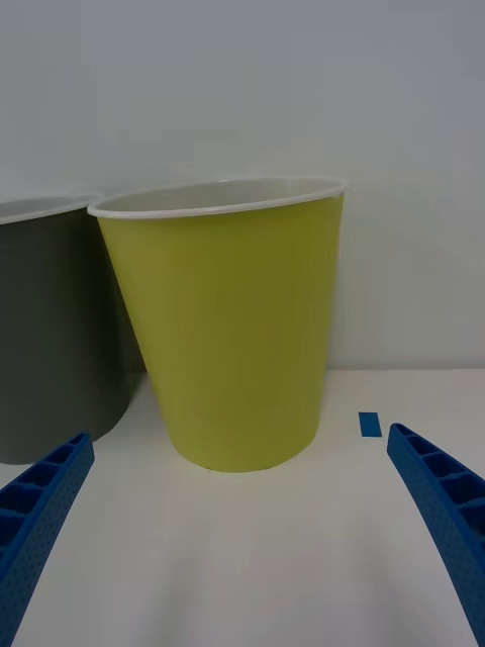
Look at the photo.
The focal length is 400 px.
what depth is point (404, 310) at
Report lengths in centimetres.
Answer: 44.6
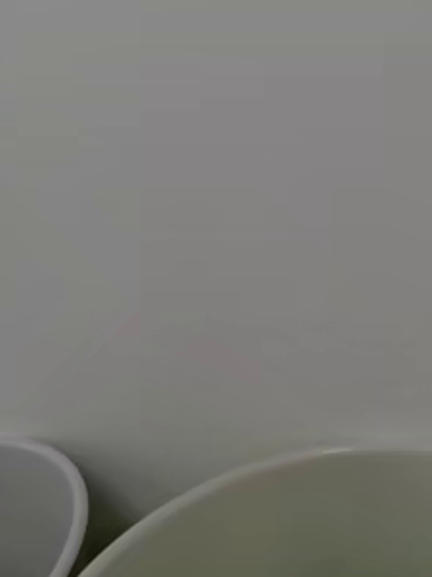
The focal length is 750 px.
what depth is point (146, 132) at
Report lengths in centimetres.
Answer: 31.1
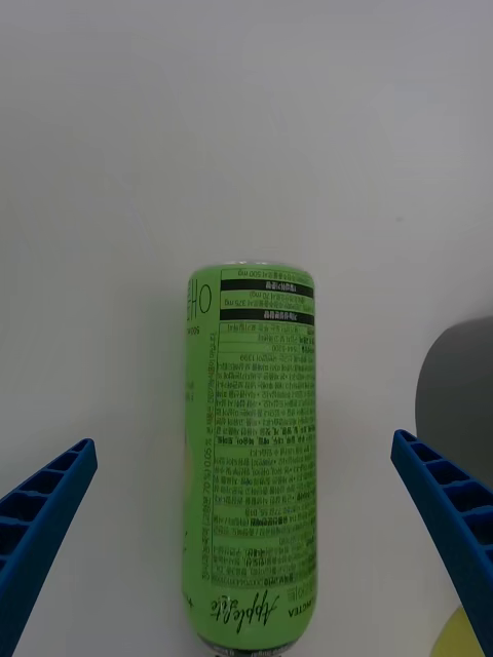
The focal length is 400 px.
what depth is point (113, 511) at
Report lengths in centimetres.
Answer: 19.4
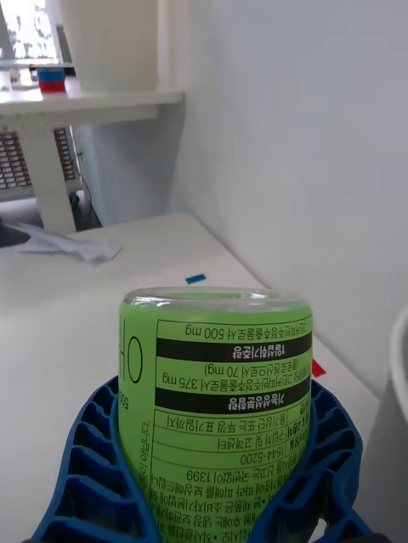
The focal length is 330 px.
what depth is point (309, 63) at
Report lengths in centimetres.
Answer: 39.9
